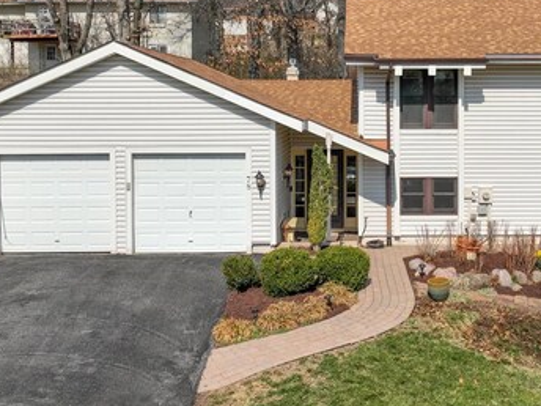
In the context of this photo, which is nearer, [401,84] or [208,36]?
[401,84]

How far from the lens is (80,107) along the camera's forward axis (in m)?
14.0

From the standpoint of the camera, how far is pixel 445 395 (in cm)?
799

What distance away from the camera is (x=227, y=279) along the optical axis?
38.8ft

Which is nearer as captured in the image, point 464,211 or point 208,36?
point 464,211

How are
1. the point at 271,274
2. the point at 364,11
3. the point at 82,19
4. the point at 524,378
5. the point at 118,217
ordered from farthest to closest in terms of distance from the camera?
1. the point at 82,19
2. the point at 364,11
3. the point at 118,217
4. the point at 271,274
5. the point at 524,378

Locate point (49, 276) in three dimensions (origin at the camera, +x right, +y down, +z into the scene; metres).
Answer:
(-4.38, 1.43, 12.82)

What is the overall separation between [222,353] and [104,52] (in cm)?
752

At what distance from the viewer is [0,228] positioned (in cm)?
1447

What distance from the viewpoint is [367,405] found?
7766 mm

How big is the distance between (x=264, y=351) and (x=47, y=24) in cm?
3401

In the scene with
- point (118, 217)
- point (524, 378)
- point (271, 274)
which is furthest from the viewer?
point (118, 217)

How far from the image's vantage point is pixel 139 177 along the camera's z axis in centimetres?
1425

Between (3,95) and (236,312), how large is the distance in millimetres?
7419

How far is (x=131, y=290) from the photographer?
11.9 m

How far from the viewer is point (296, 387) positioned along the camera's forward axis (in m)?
8.26

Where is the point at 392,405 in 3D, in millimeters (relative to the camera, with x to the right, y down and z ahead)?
(1559, 2545, 7756)

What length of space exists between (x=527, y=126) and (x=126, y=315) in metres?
10.5

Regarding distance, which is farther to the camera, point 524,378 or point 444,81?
point 444,81

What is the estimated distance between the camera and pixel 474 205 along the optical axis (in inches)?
593

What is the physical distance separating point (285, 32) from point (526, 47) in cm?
1526

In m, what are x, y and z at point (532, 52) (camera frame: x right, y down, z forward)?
(6.46, -3.70, 14.11)

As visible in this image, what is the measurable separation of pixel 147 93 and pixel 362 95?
5328mm
